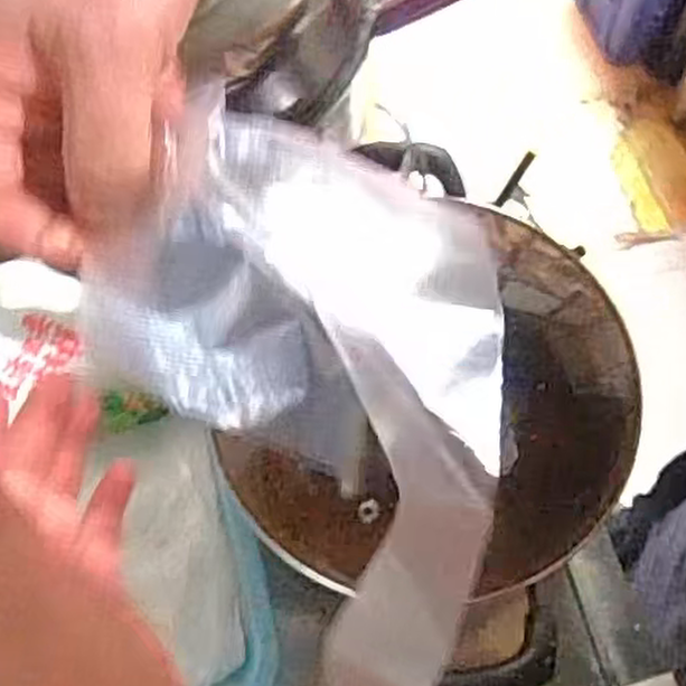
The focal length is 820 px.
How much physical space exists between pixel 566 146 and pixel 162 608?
1.617 metres

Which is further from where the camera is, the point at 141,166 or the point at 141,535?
the point at 141,535

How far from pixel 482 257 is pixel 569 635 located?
1.215ft

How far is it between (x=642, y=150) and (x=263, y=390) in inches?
67.41

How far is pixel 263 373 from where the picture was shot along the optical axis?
0.302 metres

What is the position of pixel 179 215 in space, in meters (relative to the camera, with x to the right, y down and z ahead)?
(-0.053, -0.042, 0.271)

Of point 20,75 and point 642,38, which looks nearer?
point 20,75

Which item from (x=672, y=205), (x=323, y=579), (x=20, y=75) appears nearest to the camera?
(x=20, y=75)

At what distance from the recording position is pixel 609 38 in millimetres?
1872

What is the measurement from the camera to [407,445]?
0.851 ft

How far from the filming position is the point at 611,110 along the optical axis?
74.24 inches

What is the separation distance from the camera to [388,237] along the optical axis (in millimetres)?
292

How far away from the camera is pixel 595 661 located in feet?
1.813

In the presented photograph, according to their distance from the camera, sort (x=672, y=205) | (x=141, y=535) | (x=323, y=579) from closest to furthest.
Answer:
1. (x=323, y=579)
2. (x=141, y=535)
3. (x=672, y=205)

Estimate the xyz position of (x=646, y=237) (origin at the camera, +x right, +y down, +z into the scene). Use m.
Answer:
(0.648, -0.225, 1.728)

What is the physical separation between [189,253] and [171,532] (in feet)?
1.199

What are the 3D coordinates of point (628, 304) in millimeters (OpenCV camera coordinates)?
(597, -80, 1696)

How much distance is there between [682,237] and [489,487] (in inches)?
64.53

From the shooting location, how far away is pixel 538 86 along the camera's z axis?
1886 mm

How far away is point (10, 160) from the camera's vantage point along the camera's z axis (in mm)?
257

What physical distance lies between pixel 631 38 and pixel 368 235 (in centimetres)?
182.4

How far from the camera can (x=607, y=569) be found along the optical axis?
58.6 cm

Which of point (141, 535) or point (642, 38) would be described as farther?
point (642, 38)
